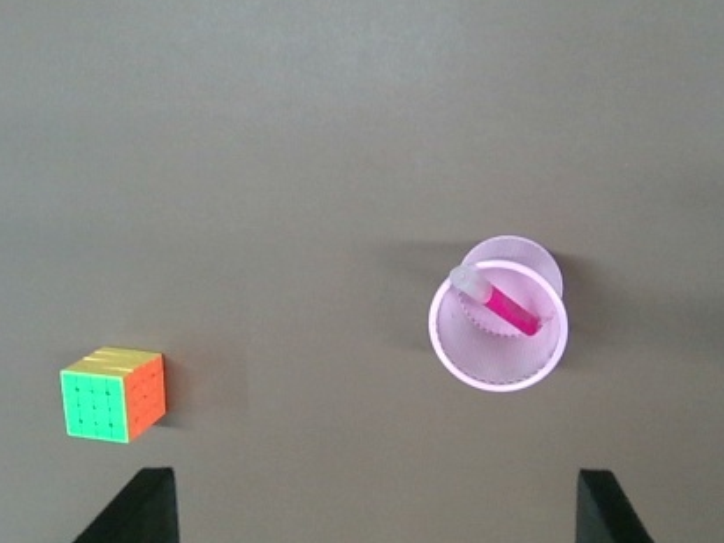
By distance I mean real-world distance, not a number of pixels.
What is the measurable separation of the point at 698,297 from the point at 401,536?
1.084 ft

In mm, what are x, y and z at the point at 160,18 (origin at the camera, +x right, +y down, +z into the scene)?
(-161, -204, 556)

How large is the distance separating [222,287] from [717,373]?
1.342ft

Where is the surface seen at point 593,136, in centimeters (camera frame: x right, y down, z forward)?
(16.9, -9.9, 48.3)

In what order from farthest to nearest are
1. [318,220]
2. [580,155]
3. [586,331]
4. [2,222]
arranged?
[2,222] > [318,220] > [586,331] > [580,155]

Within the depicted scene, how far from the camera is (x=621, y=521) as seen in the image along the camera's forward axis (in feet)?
0.400

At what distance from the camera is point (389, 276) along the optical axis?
0.555 m

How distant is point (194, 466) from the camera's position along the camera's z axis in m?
0.657

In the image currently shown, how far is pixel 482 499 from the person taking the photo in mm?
582

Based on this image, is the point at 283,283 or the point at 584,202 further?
the point at 283,283

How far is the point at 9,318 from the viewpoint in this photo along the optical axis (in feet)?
2.211

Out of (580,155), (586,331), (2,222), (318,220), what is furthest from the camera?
(2,222)

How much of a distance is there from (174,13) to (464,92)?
24.2cm

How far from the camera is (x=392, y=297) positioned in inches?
22.00

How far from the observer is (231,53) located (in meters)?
0.546

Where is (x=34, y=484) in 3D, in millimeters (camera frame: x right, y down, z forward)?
(-329, 214, 718)

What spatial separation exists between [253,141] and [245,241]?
0.085 metres

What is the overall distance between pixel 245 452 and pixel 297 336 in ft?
0.425

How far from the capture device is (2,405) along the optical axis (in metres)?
0.702

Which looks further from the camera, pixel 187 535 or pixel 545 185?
pixel 187 535

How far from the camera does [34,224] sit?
63.9cm

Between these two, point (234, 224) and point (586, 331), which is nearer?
point (586, 331)

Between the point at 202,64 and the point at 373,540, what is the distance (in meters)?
0.439
